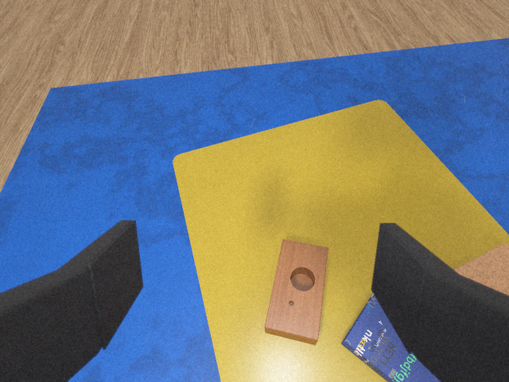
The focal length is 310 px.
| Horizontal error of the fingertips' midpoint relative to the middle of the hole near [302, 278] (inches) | 2.3 in |
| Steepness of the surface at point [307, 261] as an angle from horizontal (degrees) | 0° |
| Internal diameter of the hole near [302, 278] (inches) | 0.8 in |
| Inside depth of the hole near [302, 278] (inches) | 0.6 in |
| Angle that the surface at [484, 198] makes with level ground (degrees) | 0° |
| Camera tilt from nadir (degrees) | 36° |
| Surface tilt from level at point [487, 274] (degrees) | 0° |
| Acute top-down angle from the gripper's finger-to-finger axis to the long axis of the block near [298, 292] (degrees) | 77° |
